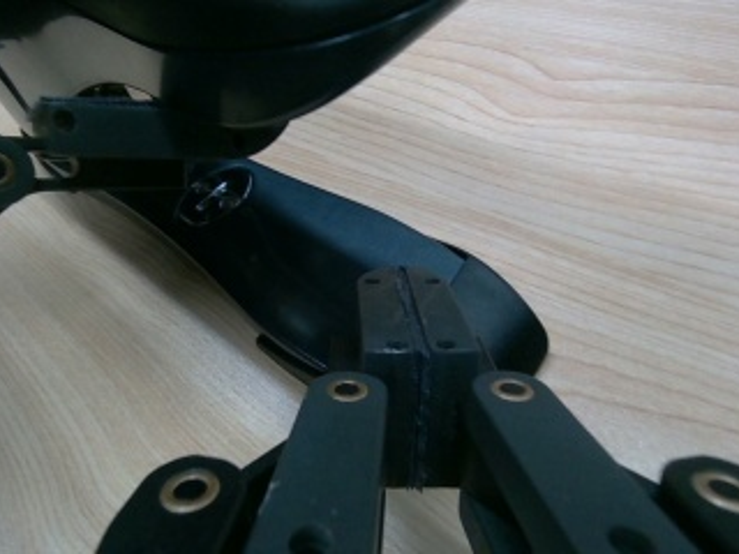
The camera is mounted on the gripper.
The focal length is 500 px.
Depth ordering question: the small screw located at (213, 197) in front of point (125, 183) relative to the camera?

No.

